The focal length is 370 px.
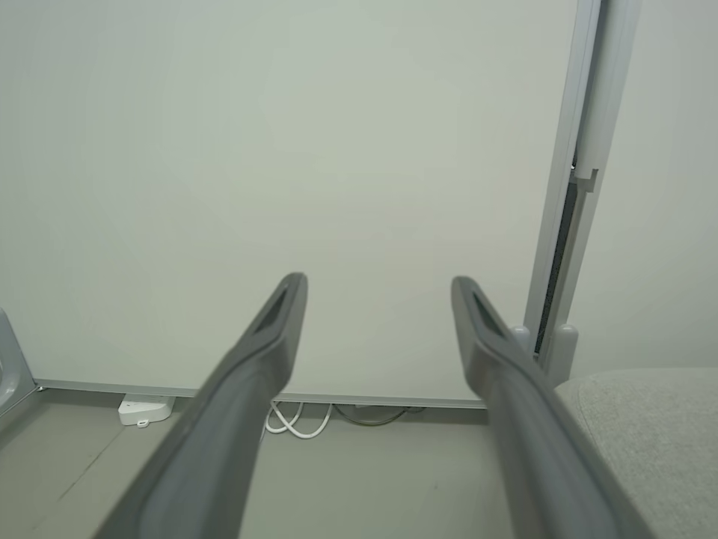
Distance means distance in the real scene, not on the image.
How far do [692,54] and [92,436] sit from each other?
45.40 inches

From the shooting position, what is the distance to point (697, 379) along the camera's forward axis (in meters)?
0.32

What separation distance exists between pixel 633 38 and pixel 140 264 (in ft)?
2.59

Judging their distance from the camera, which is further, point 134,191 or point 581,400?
point 134,191

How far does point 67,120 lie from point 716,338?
110.3cm

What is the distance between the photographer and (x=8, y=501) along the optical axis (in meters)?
0.59

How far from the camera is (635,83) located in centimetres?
45.0

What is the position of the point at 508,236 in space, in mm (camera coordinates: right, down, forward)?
(228, -51, 545)

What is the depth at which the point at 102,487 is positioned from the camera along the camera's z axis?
614mm

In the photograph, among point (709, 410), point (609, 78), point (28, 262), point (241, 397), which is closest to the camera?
point (241, 397)

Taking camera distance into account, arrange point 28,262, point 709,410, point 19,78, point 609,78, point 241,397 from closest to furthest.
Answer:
point 241,397
point 709,410
point 609,78
point 19,78
point 28,262

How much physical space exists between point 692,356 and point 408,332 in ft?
1.68

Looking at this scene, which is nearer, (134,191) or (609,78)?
(609,78)

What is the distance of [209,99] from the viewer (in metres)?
0.51

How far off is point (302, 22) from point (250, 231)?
297mm

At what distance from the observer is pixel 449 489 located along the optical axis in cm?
59.9

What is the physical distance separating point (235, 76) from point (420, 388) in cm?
58.2

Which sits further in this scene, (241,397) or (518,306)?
(518,306)

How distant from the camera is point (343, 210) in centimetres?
55.4

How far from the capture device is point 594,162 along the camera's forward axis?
0.50 meters

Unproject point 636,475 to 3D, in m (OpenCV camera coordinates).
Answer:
(0.196, 0.146, 0.240)

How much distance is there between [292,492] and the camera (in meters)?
0.60

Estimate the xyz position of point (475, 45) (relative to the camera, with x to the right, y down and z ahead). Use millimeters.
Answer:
(148, -287, 453)
